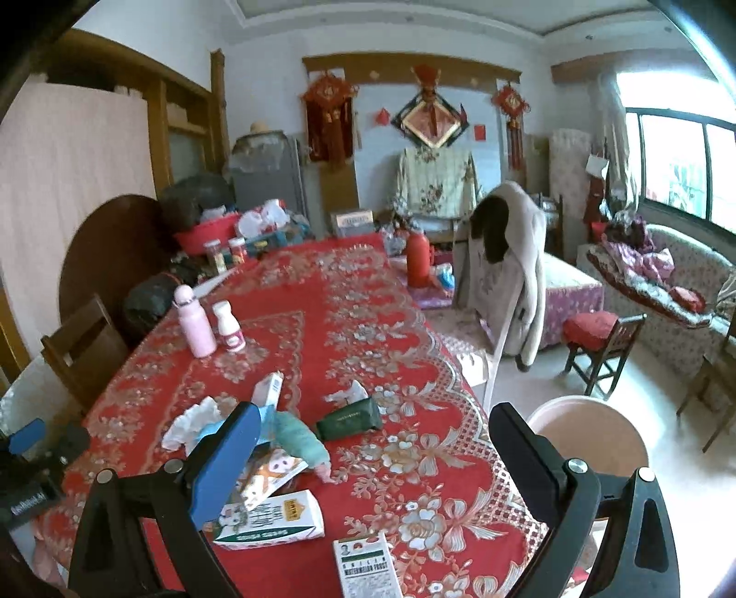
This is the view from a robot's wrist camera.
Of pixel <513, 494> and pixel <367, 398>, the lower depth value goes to pixel <513, 494>.
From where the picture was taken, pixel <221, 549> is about 22 centimetres away.
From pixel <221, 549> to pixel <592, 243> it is 328 centimetres.
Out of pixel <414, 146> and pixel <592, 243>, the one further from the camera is pixel <414, 146>.
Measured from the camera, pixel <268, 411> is 35 centimetres away.
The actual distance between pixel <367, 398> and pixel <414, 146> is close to 301 centimetres.
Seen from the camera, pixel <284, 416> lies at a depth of 37 centimetres.
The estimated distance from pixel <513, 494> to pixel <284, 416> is 31 centimetres.
